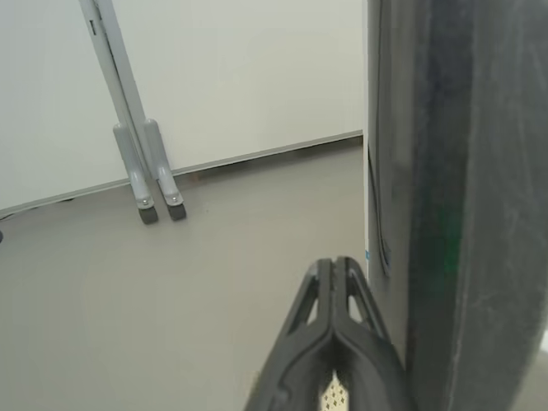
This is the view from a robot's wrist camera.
i need the depth for the point at (76, 103)
Use cm.
Answer:
121 cm
Depth estimate for the point at (89, 178), please. Use cm.
Answer:
130 cm
Say the depth of the point at (182, 356). Use cm.
Answer:
73 cm
depth of the point at (167, 108) relative to the point at (228, 257), how much more
Use cm.
Answer:
29 cm
Checking: how far is the point at (284, 228) from my camera right now, in cm?
Answer:
108 cm
Work out how far the point at (264, 133) is from the camera's viewpoint. Use cm.
Answer:
137 cm
Please compute the straight-line distance between the point at (228, 257) and the point at (264, 133). Use cm.
Answer:
53 cm
